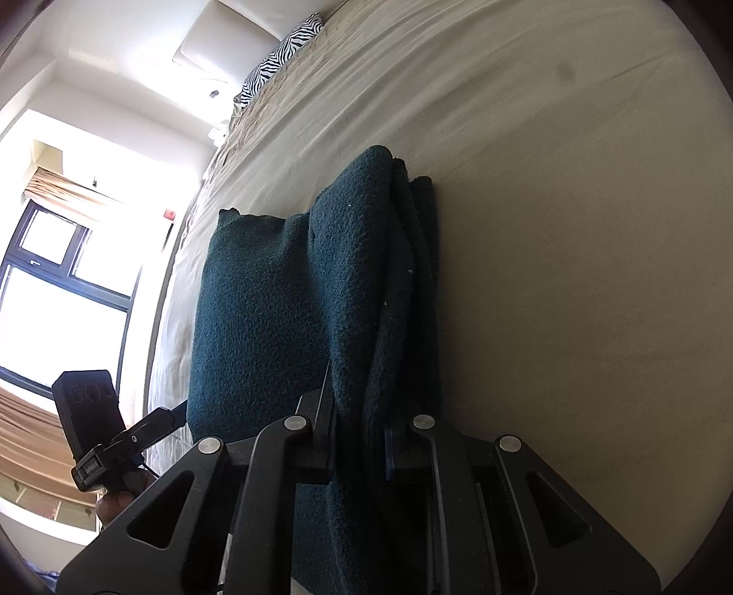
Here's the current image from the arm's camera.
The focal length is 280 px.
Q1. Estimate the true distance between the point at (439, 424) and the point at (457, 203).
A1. 12 centimetres

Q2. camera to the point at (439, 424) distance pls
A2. 8 centimetres

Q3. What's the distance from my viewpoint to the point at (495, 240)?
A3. 13 centimetres

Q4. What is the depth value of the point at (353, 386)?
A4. 11 centimetres

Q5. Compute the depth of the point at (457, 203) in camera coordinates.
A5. 15 centimetres

